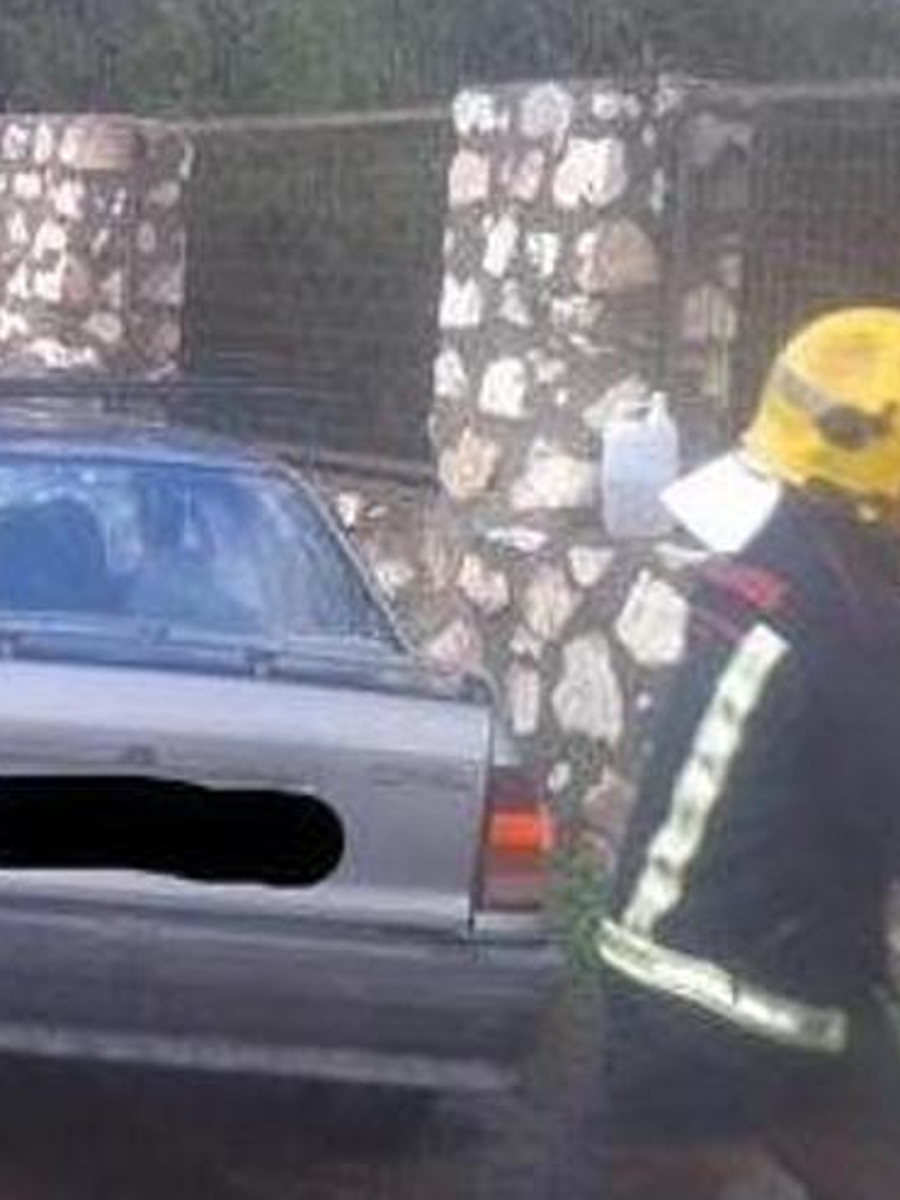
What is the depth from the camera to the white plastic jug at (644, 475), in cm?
937.5
